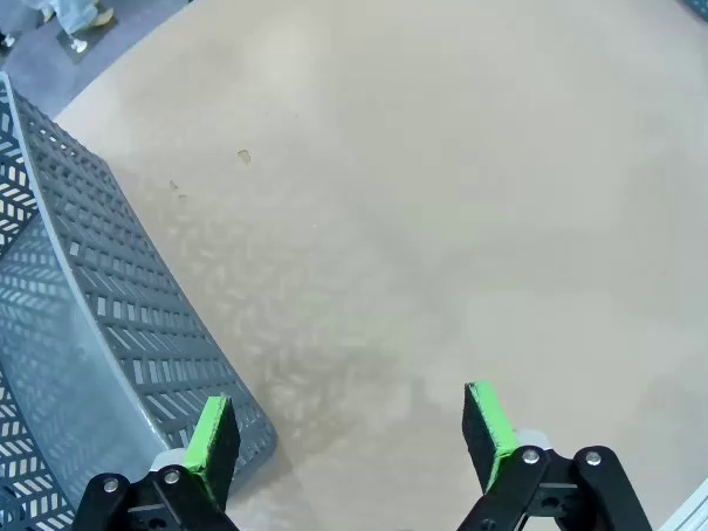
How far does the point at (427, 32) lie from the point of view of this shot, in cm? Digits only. 29.0
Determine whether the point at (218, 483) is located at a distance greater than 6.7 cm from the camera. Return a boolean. True
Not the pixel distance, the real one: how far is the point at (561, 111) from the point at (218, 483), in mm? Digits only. 302
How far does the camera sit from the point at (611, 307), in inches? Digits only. 9.4
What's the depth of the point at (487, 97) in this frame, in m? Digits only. 0.274
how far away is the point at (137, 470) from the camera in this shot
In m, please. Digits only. 0.252
